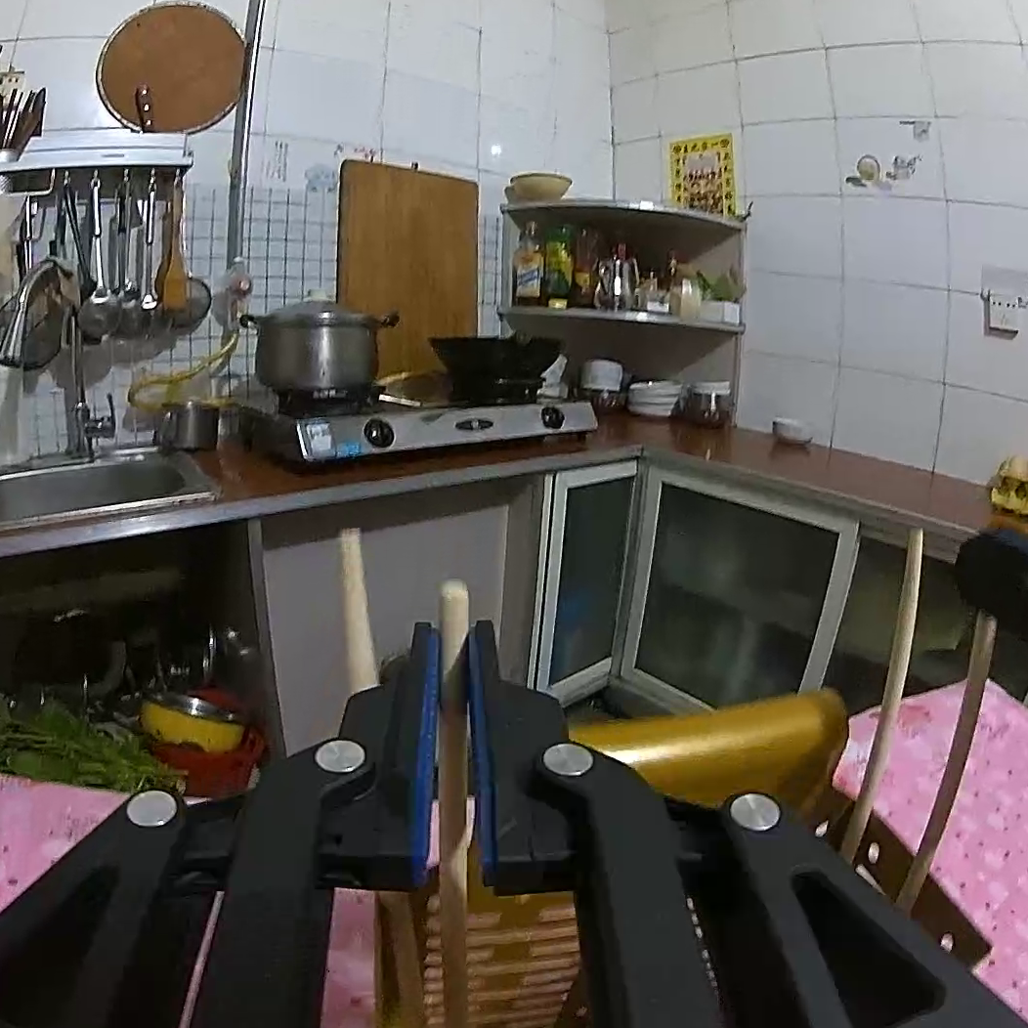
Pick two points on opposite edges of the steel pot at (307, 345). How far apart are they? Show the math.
Real size ≈ 16.8 cm
Edge pixels: (319, 302), (319, 391)
Apparent size = 391 - 302 = 89 px
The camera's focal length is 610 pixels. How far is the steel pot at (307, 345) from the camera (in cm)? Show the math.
Distance from the camera = focal length × real size / apparent size = 610 × 16.8 / 89 = 115.1 cm
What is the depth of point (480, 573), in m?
1.244
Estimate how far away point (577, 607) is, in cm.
138.4
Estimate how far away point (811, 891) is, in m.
0.050
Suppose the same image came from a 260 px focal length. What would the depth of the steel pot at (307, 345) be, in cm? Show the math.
Distance from the camera = focal length × real size / apparent size = 260 × 16.8 / 89 = 49.1 cm
